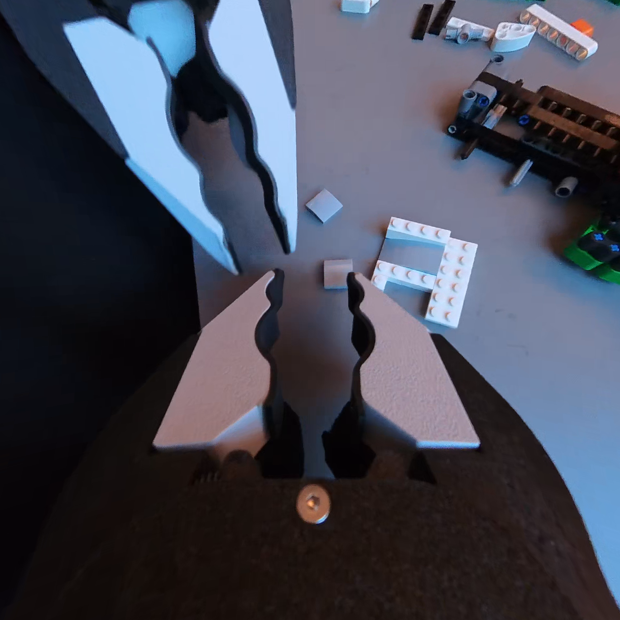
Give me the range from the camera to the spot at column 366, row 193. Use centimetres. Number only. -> 17.6
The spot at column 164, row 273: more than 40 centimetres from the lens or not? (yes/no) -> No
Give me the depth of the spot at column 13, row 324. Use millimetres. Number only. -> 121
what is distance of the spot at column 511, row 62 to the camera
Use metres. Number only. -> 0.186
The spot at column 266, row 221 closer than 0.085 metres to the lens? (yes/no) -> No
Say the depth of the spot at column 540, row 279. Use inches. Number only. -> 5.9
